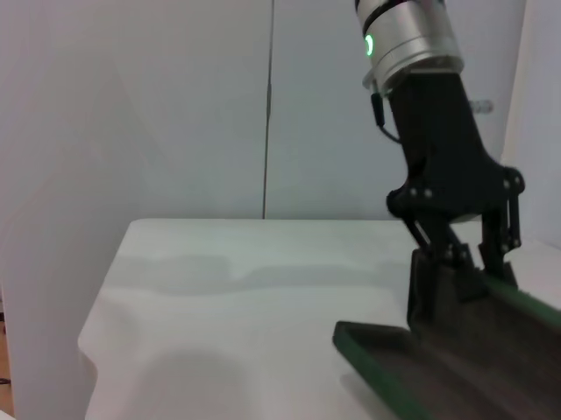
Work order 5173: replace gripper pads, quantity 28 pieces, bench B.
(1) If you measured straight from the pale wall at 176,105 to the spot at 535,281 with a ruler, what would you get?
Solution: 20.3 inches
(2) How much distance lies between the spot at 137,324 and the spot at 353,245, point to point?
Solution: 13.6 inches
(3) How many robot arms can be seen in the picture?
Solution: There is one robot arm.
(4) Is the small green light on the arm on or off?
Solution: On
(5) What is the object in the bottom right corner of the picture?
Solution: A dark tray with green edges
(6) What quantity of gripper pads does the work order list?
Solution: 28 pieces
